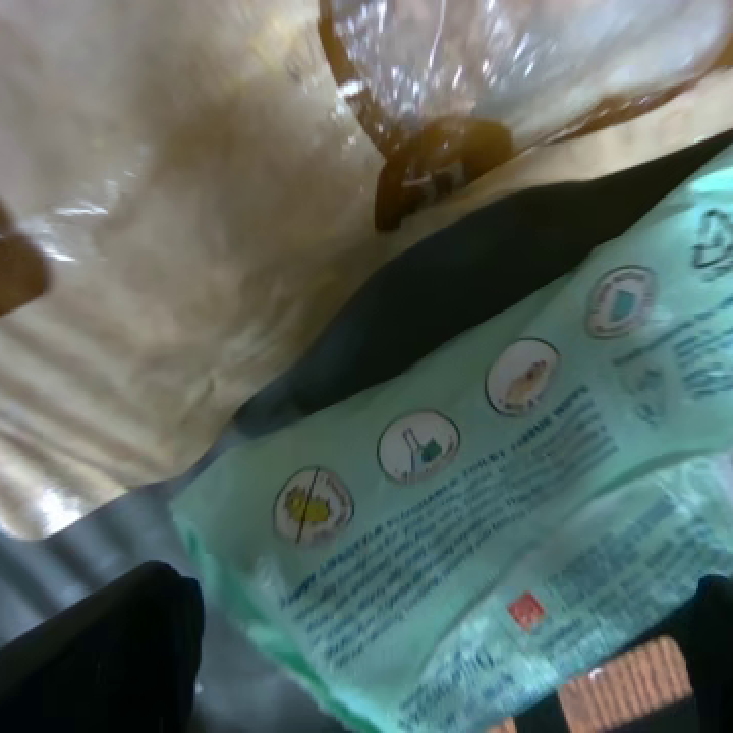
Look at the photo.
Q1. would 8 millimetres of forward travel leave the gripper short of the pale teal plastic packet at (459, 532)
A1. Yep

